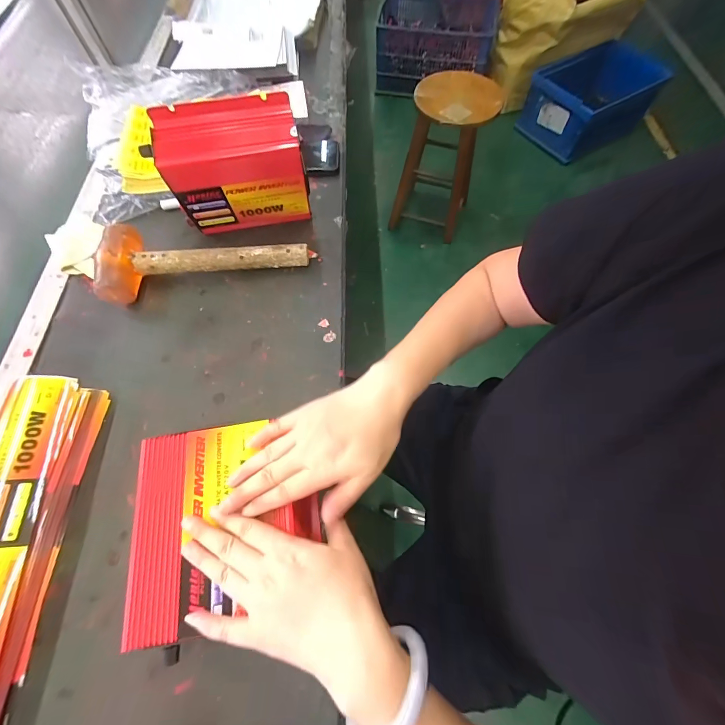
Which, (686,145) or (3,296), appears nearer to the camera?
(3,296)

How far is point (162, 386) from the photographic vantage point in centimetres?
42.7

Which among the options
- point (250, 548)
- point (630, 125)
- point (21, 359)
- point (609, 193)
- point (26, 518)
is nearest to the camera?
point (609, 193)

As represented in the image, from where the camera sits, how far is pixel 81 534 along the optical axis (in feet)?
1.209

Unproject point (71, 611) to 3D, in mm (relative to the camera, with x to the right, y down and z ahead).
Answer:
(-279, 238, 329)

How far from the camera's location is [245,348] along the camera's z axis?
446 millimetres

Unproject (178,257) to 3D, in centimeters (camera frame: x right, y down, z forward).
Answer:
(-24.7, -14.1, 46.0)

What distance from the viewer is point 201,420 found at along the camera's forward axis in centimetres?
40.8

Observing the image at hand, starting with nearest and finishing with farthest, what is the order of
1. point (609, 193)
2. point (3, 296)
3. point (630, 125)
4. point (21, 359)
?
point (609, 193)
point (21, 359)
point (3, 296)
point (630, 125)

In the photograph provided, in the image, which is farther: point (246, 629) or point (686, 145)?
point (686, 145)

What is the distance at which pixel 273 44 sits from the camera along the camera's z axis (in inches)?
36.32

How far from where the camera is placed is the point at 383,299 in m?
1.332

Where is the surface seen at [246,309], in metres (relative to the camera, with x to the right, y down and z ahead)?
(-0.161, -0.073, 0.474)

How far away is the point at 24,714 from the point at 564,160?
80.76 inches

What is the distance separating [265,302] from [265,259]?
0.193 feet

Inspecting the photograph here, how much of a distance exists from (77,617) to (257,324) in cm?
35.0

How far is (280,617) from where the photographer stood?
250mm

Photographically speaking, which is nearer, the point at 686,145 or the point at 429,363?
the point at 429,363

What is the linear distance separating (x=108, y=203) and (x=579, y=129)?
5.603 ft

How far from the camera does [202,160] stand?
399 millimetres

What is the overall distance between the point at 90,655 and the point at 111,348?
324 millimetres

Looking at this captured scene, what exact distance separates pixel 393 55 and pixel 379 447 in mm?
2052

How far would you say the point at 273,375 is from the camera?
43.1 centimetres
